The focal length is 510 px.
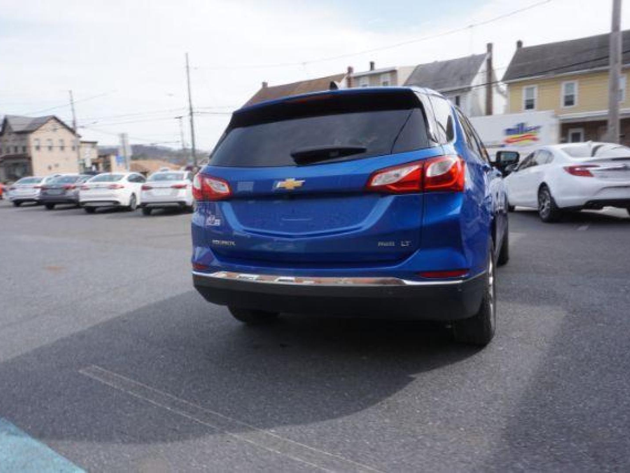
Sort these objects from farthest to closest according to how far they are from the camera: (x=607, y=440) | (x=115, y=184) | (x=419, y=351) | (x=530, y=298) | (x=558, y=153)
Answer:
(x=115, y=184) → (x=558, y=153) → (x=530, y=298) → (x=419, y=351) → (x=607, y=440)

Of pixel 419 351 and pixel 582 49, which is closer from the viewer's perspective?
pixel 419 351

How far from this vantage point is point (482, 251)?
10.7 ft

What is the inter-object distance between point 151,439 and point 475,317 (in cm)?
216

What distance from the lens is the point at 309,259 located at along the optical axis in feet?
9.96

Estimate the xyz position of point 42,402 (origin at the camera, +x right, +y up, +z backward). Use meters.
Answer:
(-1.59, -0.97, -2.98)

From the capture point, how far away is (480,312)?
11.3 feet

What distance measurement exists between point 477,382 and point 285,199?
61.8 inches

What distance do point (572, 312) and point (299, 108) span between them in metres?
2.88

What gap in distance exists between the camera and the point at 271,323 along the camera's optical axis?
4.33m

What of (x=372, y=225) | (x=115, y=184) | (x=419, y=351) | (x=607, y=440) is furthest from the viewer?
(x=115, y=184)

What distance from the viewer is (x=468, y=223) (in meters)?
2.99

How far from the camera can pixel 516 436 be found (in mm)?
2442

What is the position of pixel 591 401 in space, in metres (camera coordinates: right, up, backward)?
(1.47, -0.87, -2.75)

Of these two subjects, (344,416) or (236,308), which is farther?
(236,308)

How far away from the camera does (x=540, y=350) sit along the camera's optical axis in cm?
351

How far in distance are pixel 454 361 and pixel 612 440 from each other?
1098mm

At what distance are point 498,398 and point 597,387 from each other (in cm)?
60

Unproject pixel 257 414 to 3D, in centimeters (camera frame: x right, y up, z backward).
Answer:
(-31, -95, -276)

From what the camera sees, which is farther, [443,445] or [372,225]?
[372,225]

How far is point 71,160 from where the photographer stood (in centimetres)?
7882

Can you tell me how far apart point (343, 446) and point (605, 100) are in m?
34.7

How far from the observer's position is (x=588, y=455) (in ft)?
7.40
